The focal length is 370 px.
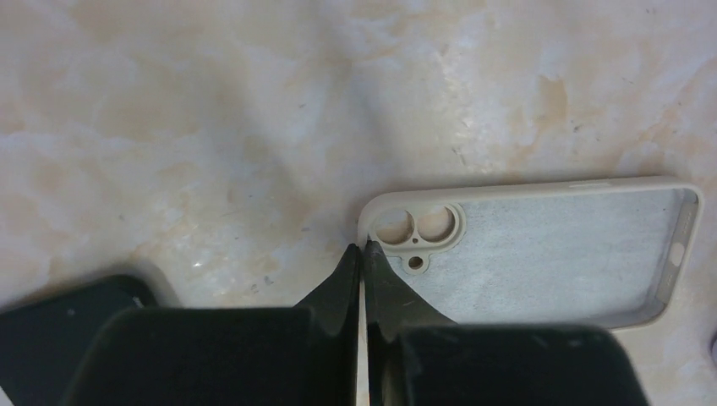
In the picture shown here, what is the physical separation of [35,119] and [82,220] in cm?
3.8

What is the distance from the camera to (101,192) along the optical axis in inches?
5.37

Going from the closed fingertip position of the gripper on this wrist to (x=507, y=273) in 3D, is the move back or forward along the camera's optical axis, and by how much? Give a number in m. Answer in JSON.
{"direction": "forward", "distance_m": 0.019}

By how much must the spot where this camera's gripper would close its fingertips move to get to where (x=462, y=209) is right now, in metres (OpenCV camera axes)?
(0.041, -0.017, 0.005)

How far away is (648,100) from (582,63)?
0.117 feet

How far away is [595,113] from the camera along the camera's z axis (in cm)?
15.0

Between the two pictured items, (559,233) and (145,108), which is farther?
(559,233)

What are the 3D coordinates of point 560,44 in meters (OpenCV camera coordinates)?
(0.075, -0.061, 0.140)

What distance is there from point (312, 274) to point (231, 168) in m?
0.055

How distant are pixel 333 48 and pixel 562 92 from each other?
9.3 cm

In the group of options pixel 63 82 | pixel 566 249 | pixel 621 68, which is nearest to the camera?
pixel 63 82

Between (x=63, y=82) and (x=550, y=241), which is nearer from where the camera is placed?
(x=63, y=82)

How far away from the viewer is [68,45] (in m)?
0.120

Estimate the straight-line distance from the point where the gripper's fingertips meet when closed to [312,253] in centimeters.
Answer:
2.3

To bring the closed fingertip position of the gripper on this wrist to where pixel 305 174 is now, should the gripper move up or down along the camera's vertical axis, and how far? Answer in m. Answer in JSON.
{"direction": "up", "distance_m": 0.030}

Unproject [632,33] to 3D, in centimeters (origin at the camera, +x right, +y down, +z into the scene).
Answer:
(10.5, -6.6, 14.1)

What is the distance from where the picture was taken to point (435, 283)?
0.541ft

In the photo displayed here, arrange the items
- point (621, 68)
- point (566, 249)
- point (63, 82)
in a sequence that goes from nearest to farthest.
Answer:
point (63, 82)
point (621, 68)
point (566, 249)

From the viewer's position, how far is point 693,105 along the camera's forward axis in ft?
0.506

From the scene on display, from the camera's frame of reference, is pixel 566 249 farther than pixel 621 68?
Yes

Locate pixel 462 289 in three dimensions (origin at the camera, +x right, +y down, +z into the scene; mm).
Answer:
(45, 40, 168)

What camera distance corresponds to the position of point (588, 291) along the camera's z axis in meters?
0.177

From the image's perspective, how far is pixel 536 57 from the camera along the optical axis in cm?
14.0

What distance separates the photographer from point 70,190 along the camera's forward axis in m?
0.135

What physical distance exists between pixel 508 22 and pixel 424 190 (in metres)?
0.070

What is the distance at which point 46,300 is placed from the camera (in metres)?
0.139

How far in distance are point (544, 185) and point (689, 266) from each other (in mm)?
98
